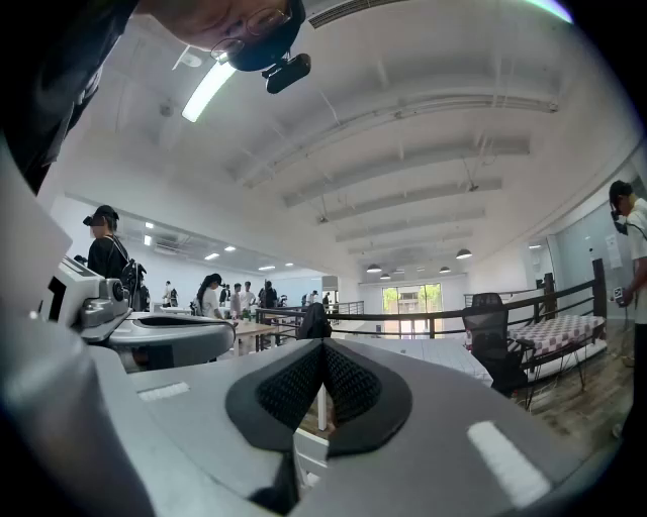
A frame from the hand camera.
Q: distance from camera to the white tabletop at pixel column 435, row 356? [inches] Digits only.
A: 34.6
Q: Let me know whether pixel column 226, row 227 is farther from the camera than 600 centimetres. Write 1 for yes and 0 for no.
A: 0
